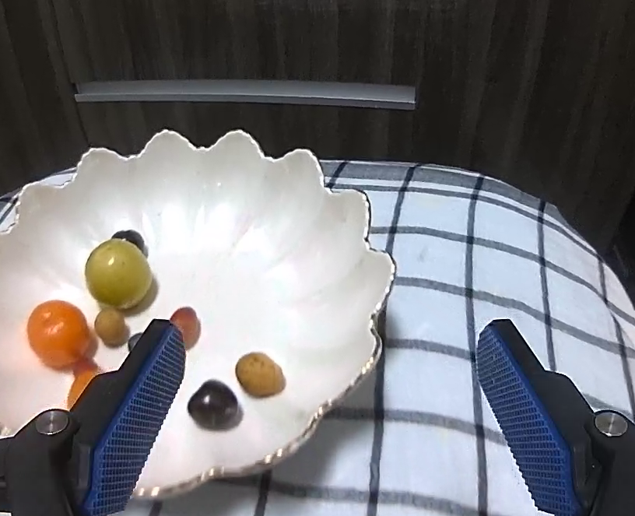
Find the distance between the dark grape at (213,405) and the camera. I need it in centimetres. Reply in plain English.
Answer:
From where the picture was taken, the dark grape at (213,405) is about 25.3 cm away.
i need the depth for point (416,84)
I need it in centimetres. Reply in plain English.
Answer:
By my estimate, point (416,84) is 65.8 cm from the camera.
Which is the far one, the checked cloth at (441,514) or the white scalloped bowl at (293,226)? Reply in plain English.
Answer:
Comparing the white scalloped bowl at (293,226) and the checked cloth at (441,514), the more distant object is the white scalloped bowl.
